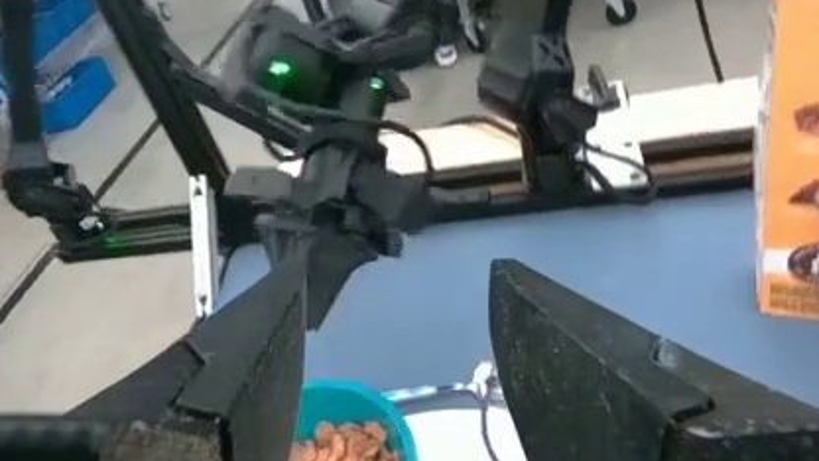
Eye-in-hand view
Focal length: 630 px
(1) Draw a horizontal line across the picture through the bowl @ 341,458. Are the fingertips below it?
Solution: No
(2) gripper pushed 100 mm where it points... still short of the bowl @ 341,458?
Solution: Yes
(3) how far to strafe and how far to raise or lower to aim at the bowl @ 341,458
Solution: Left: 4 mm, down: 282 mm
